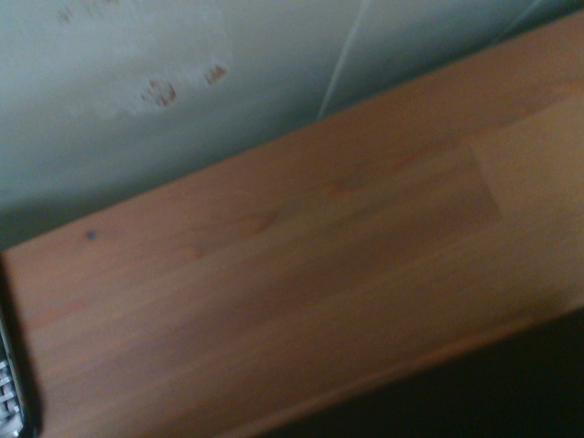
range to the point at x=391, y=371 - 12.3 in
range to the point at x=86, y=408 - 11.7 in
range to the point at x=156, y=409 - 11.8 in
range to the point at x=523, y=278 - 12.7 in
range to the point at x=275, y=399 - 12.0 in
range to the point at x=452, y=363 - 12.4 in
